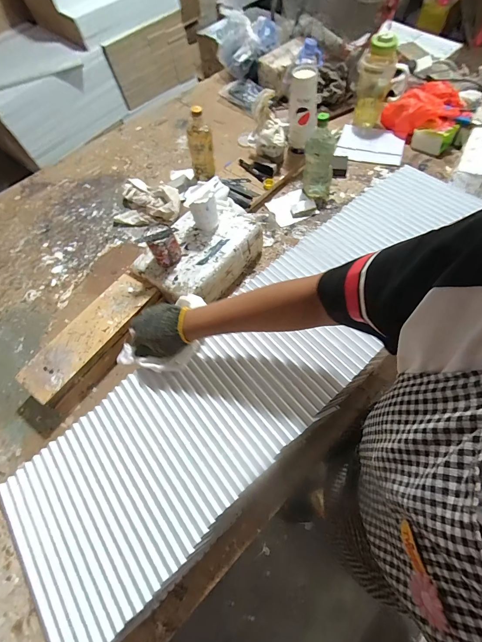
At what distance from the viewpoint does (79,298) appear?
2.681ft

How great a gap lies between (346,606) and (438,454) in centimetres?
123.1

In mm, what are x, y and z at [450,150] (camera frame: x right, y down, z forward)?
(652, -521, 943)

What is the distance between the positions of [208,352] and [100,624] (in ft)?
1.360

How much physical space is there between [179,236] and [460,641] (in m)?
0.779

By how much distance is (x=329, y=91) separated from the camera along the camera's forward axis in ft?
3.562

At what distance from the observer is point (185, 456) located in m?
0.490

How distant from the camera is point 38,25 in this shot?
72.83 inches

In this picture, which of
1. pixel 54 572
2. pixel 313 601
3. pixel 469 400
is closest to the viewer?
pixel 469 400

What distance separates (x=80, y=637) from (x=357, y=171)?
1191 mm

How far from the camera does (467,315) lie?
0.754 feet

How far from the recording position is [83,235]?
3.027 ft

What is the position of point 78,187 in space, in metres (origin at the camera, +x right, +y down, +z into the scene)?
(-0.513, -0.418, 1.012)

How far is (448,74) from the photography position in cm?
108.3

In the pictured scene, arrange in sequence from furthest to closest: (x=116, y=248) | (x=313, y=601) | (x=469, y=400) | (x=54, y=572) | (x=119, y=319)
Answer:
(x=313, y=601)
(x=116, y=248)
(x=119, y=319)
(x=54, y=572)
(x=469, y=400)

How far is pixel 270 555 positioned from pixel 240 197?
4.177 ft

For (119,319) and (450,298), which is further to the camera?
(119,319)

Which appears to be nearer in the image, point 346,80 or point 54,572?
point 54,572

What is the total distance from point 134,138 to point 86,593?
125.4 cm

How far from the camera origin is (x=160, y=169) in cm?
102.7

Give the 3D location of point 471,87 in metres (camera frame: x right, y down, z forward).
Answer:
(0.785, -0.788, 1.045)

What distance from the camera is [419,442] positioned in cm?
25.2

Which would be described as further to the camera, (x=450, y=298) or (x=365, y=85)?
(x=365, y=85)
